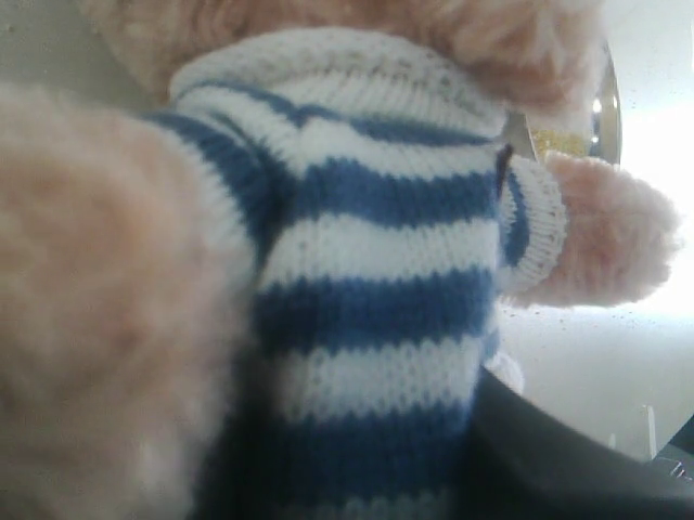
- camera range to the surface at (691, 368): 69.5 cm.
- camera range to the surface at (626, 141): 57.2 cm.
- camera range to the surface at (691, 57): 82.6 cm.
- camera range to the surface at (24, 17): 16.0 cm.
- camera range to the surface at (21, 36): 15.9 cm.
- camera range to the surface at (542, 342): 39.4 cm.
